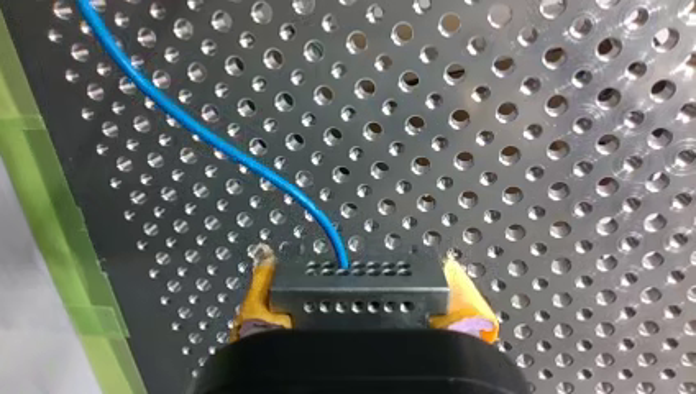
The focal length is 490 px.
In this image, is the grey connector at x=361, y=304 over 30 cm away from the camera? No
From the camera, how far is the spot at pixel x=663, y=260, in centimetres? Somewhere near 23.2 cm.
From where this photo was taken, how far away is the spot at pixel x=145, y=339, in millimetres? Depth: 332 mm.
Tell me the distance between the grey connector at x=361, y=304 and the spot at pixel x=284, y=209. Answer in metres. About 0.153 m.
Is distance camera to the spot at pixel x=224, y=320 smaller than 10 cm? No
